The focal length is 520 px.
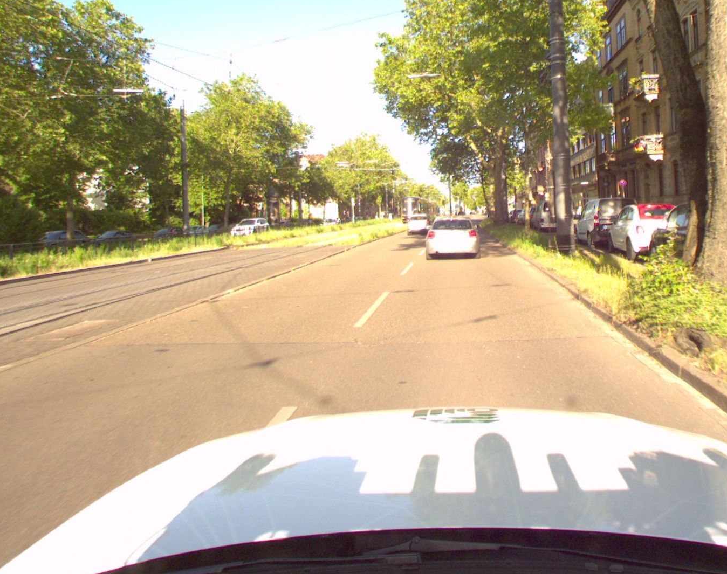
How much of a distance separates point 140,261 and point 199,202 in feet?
177

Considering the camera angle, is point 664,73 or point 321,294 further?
point 321,294

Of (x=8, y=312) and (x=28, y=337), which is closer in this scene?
(x=28, y=337)

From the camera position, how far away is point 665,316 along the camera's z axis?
5329mm

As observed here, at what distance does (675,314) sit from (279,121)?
187 feet

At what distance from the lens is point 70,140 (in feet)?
109

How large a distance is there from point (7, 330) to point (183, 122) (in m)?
42.1

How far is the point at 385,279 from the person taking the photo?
12370 mm

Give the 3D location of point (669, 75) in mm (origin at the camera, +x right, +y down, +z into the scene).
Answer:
(3924, -2655, 5903)

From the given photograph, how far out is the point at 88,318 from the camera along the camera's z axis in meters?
9.18

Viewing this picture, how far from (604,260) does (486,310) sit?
20.7 ft

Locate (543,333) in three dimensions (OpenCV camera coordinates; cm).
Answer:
(228, 58, 644)

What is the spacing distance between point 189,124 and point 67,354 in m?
50.5

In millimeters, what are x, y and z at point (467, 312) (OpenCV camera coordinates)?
(1627, 387, 7978)

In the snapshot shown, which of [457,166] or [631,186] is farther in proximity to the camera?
[457,166]

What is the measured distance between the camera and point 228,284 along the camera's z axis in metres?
12.4

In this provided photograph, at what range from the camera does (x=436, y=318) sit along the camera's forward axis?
7.75 m

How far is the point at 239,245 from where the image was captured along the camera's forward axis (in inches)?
1136

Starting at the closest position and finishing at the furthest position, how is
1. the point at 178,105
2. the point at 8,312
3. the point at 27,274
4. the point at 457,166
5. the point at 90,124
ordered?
the point at 8,312 < the point at 27,274 < the point at 90,124 < the point at 178,105 < the point at 457,166

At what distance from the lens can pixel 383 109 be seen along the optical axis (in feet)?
110

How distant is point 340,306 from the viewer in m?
9.10

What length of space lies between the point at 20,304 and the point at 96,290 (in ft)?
5.68

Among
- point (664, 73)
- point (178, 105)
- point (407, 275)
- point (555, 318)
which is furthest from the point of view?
point (178, 105)
